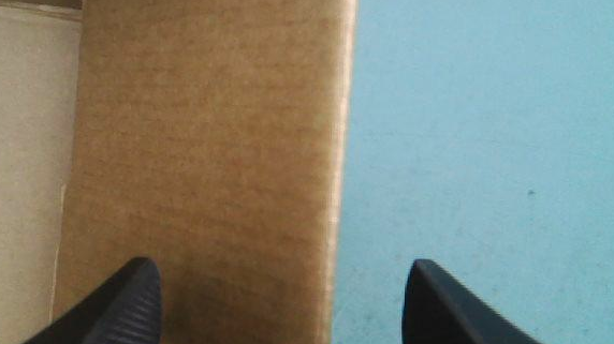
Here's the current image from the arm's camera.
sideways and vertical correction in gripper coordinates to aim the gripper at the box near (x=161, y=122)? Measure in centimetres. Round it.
left: 3 and up: 3
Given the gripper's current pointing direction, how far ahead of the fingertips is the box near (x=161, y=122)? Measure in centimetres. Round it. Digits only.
3
